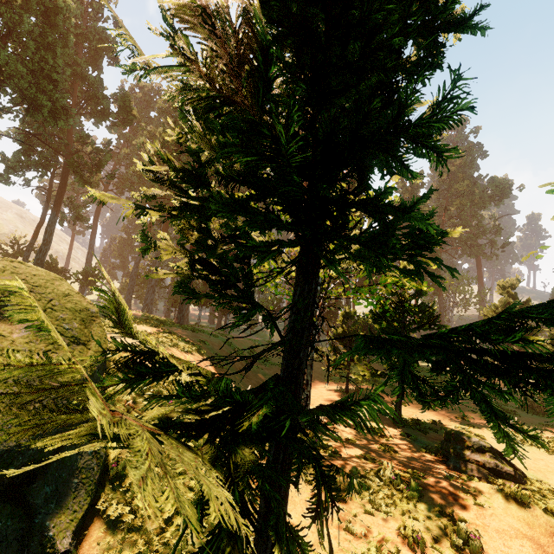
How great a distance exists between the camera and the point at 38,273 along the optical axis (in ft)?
21.2

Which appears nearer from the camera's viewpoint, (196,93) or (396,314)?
(196,93)

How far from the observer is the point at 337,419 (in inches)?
76.4

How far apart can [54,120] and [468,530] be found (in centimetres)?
2926

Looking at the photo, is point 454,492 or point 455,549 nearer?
point 455,549

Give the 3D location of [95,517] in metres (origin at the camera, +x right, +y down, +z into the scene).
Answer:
(-3.22, 4.26, 4.92)

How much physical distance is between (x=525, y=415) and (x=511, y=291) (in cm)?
1552

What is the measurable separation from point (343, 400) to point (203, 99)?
246 cm

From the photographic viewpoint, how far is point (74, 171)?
23.1 m

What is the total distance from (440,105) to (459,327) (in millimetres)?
2638

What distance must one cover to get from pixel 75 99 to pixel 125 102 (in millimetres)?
4800

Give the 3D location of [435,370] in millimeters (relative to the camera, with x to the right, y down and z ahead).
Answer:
(2621, 1550, 4570)

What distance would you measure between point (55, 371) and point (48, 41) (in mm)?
27283

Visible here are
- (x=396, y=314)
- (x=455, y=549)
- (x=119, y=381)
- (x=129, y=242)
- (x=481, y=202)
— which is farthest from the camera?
(x=129, y=242)

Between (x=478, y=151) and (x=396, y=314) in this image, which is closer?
(x=396, y=314)

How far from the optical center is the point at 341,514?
22.1ft

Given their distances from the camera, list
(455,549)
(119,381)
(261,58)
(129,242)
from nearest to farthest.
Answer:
(261,58) → (119,381) → (455,549) → (129,242)

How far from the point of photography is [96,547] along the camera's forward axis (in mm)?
4578

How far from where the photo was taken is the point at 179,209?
457 cm

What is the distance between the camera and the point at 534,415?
786 inches

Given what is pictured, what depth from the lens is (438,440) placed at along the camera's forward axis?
13.6 meters

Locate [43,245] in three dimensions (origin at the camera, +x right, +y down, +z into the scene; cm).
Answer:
(-2065, -280, 2452)

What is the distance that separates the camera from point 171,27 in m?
4.16
